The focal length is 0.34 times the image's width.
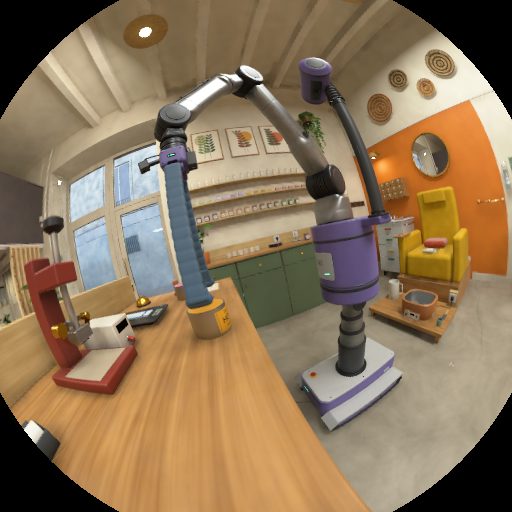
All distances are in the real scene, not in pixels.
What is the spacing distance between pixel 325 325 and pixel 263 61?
4.237 metres

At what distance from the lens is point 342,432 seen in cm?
51.1

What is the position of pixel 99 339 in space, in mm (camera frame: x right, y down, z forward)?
(-363, 194, 256)

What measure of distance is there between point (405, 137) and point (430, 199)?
1186mm

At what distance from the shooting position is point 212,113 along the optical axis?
216.7 centimetres

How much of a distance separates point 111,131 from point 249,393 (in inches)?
151.03

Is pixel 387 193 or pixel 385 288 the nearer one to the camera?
pixel 385 288

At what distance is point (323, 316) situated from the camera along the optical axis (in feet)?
6.257

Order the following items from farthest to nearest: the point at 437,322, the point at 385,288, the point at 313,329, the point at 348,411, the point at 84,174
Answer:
the point at 84,174
the point at 385,288
the point at 313,329
the point at 437,322
the point at 348,411

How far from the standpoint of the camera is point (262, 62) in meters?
1.715

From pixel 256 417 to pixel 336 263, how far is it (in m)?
0.607

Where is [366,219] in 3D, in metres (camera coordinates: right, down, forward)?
(0.401, -0.132, 0.538)

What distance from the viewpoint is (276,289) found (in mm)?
2047

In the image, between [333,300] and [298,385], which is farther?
[298,385]

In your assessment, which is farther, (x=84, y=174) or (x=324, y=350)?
(x=84, y=174)

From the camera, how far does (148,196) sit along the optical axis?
102.19 inches

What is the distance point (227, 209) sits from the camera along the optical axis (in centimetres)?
233.8

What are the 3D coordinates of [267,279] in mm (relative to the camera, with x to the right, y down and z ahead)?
(134, 273, 2015)

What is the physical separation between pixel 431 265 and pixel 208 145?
3.225 metres

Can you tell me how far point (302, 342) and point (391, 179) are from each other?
290.2cm

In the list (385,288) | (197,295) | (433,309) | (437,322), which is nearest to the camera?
(197,295)

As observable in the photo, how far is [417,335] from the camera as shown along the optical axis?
0.941 meters

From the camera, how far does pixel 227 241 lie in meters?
2.363
